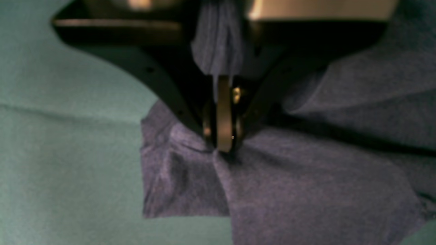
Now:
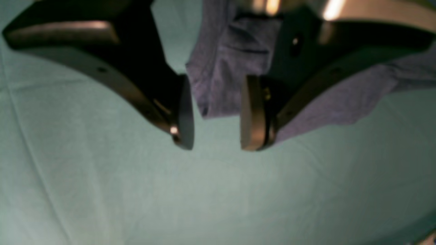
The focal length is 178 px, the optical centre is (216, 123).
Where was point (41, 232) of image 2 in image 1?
out of view
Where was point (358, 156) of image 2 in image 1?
out of view
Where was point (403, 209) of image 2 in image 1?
out of view
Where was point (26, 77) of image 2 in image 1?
out of view
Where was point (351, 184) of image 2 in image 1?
out of view
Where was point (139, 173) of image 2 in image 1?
out of view
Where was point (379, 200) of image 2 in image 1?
out of view
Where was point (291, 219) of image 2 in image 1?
out of view
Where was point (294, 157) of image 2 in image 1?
out of view
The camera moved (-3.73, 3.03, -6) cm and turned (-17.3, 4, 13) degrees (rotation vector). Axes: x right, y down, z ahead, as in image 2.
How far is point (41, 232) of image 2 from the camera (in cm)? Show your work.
Same point in image 1: out of view, so can't triangulate
Depth by eye ≈ 21.7 cm
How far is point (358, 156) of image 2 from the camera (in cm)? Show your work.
Same point in image 1: out of view, so can't triangulate
Depth by eye ≈ 29.0 cm
